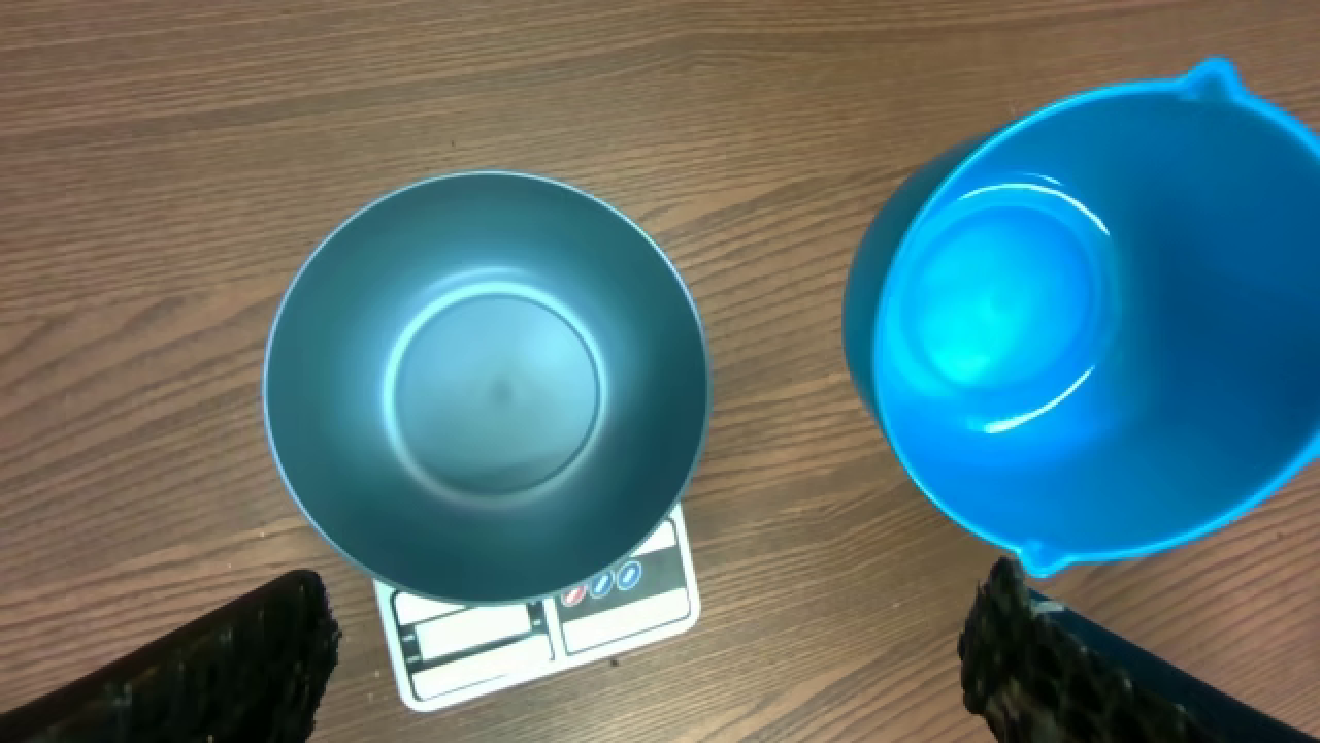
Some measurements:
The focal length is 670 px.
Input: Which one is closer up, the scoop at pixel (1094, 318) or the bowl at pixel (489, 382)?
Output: The scoop.
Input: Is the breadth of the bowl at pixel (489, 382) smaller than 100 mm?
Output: No.
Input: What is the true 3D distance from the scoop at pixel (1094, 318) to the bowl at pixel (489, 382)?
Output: ~0.244 m.
